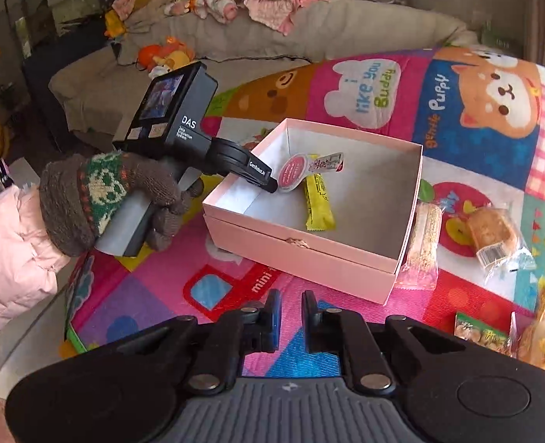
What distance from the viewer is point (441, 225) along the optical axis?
31.9 centimetres

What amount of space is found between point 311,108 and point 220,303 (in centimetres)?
37.9

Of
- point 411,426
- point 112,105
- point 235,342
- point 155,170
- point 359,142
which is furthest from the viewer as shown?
point 112,105

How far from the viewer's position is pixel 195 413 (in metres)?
0.046

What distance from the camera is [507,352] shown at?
18.1 centimetres

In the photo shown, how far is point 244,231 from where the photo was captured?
28.4cm

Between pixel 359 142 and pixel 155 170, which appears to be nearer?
pixel 155 170

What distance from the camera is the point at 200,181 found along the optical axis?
30.4cm

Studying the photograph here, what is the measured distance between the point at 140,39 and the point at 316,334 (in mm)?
2233

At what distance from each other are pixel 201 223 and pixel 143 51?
159.4 cm

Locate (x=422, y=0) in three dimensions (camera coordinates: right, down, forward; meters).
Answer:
(0.528, -0.821, 0.737)

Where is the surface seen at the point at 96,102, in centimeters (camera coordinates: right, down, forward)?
(-96.5, -64.6, 128.5)

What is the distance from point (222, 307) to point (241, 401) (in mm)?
240

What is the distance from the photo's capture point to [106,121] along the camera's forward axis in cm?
124.9

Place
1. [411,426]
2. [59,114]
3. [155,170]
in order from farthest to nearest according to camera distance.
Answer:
[59,114] → [155,170] → [411,426]

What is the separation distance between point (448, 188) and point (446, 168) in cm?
4.0

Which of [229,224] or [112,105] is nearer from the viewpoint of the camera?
[229,224]

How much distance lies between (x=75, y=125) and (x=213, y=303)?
199.5cm

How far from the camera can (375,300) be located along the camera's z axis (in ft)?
0.838

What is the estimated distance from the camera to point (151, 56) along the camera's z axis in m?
1.326

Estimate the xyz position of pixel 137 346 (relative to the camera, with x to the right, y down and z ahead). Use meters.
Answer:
(-0.039, 0.035, 0.072)

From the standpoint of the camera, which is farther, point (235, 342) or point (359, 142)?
point (359, 142)

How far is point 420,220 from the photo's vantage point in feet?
0.995
